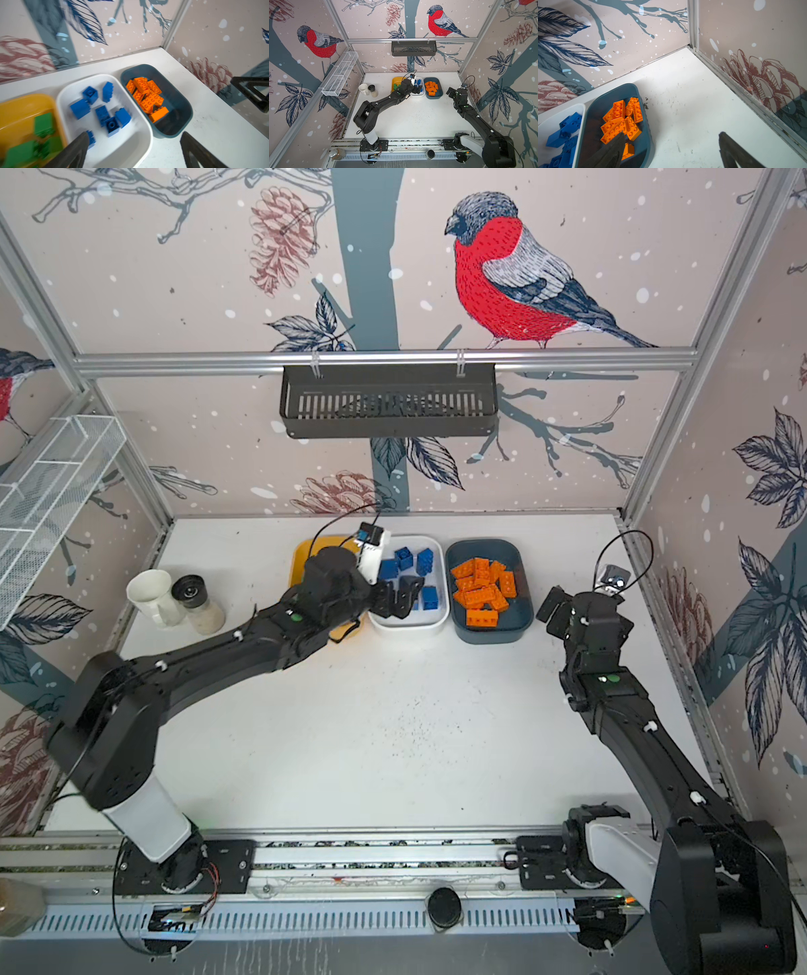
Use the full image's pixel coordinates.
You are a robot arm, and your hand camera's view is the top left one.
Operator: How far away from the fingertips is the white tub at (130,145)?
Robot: 19.7 centimetres
